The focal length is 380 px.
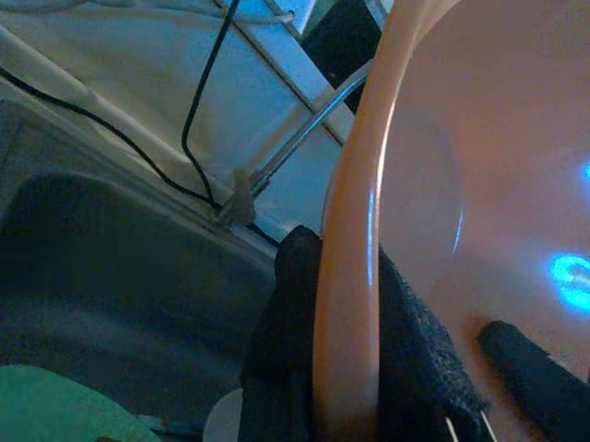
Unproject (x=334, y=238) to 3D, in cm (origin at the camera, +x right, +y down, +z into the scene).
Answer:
(0.6, 0.3, 6.2)

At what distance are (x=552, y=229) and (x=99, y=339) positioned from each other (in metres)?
0.441

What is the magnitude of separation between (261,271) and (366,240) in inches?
18.42

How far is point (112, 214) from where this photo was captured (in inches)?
14.83

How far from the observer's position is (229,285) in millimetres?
503

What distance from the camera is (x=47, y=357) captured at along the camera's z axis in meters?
0.361

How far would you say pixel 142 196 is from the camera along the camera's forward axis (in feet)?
1.289

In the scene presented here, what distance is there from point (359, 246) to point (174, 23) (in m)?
0.413

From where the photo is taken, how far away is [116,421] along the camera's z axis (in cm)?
36.0

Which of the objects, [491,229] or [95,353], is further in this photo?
[95,353]

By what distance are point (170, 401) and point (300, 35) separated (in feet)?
1.482

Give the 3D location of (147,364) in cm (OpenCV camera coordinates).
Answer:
(-18.3, 17.0, 45.1)

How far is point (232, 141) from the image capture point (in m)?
0.494

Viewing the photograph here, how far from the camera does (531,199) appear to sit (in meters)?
0.162

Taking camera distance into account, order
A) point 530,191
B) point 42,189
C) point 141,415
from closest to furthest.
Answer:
point 530,191, point 42,189, point 141,415

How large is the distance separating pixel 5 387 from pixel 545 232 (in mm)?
398

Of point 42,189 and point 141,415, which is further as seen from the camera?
point 141,415

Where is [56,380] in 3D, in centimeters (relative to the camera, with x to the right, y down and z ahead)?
(-22.5, 14.6, 34.6)

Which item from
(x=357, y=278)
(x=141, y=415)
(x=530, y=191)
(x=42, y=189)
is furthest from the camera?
(x=141, y=415)

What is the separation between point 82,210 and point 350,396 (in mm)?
366

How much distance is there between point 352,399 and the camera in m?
0.056

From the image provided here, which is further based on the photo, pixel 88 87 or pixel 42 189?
pixel 88 87

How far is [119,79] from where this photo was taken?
40.6 centimetres
